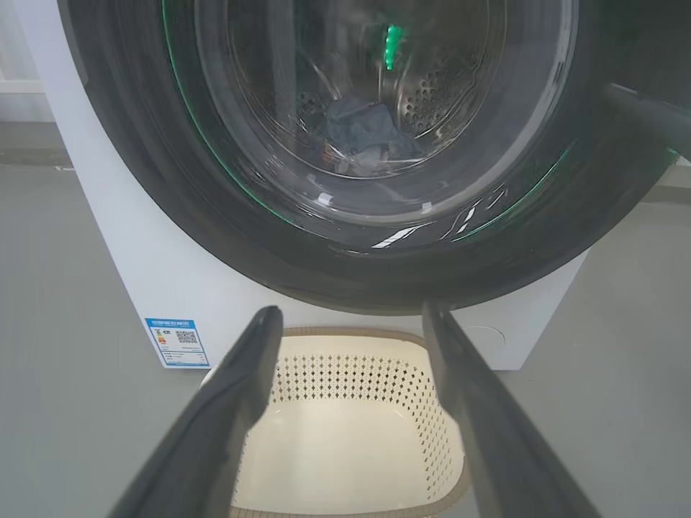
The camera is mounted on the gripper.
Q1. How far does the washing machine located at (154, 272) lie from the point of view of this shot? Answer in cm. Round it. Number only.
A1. 42

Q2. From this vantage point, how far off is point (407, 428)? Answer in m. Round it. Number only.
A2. 0.49

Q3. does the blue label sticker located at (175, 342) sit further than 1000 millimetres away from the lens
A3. nope

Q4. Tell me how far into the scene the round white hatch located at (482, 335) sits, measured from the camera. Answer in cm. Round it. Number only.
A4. 49

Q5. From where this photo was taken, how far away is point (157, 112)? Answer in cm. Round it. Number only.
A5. 29

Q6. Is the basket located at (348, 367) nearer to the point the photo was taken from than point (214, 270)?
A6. nope

